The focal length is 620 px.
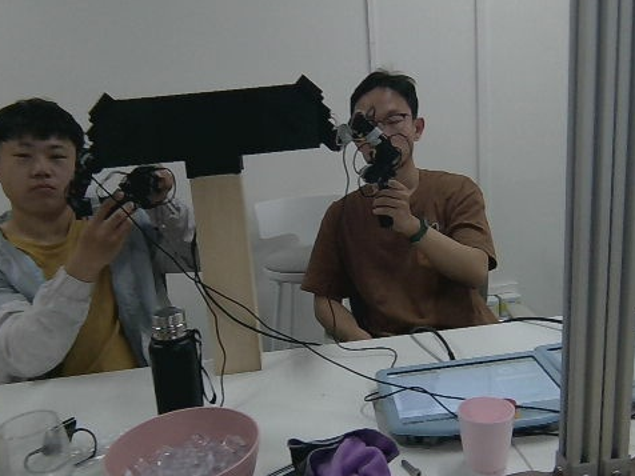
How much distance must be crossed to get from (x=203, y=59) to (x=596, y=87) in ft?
6.62

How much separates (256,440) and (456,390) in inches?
14.87

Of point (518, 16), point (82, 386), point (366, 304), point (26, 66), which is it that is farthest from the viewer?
point (518, 16)

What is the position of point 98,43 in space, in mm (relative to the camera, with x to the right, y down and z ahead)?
(-802, -712, 2311)

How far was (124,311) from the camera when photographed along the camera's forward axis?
1.46 metres

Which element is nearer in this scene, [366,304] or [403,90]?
[403,90]

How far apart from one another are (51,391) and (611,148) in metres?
1.10

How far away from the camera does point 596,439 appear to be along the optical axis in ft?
1.98

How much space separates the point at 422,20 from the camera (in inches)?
95.13

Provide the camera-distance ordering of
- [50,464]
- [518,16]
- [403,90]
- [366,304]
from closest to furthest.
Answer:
[50,464]
[403,90]
[366,304]
[518,16]

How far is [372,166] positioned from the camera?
1.24 metres

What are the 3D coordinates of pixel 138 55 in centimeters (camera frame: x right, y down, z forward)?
(-66.3, -67.5, 233.4)

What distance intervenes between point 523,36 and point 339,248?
1.35m

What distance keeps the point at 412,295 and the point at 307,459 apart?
0.90m

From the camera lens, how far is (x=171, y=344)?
89.8 cm

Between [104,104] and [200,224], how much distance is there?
268 millimetres

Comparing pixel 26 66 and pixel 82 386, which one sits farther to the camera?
pixel 26 66

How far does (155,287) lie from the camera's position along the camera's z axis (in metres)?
1.52

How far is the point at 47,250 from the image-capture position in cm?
138.5

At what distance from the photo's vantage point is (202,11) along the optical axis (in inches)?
91.95

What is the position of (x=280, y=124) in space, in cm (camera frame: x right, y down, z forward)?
(-6.6, -20.5, 113.8)

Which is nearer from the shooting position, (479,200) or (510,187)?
(479,200)

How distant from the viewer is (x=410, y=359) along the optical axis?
120.3 centimetres
